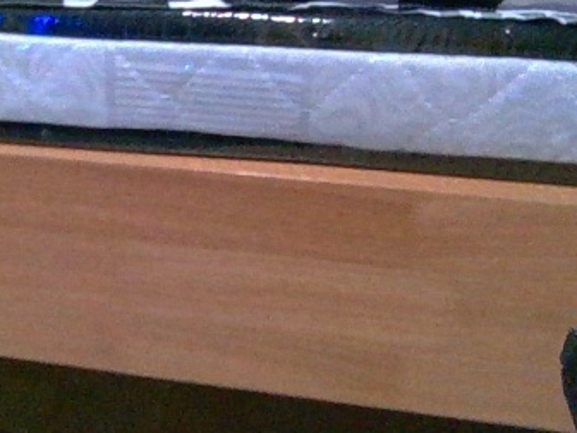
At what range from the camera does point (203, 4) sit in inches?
13.34

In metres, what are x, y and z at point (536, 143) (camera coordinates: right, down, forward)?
(0.123, -0.037, 0.356)

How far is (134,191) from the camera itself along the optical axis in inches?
13.88

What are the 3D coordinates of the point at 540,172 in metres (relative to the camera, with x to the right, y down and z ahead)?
(0.126, -0.022, 0.361)

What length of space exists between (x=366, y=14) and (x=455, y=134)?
3.00 inches

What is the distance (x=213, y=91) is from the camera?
350mm

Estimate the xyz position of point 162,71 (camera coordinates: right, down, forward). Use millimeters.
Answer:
(-65, -75, 345)

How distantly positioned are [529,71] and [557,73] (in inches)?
0.49

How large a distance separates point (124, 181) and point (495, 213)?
7.28 inches

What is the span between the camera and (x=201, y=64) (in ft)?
1.125

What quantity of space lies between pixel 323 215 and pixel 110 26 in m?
0.145

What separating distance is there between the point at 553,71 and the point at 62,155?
24.6cm

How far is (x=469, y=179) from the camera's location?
35.8cm

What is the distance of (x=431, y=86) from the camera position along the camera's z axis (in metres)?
0.343

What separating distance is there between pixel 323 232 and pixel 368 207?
0.088 feet

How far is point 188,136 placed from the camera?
36.3 cm

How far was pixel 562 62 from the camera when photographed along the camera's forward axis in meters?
0.335

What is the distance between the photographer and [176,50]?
1.117ft
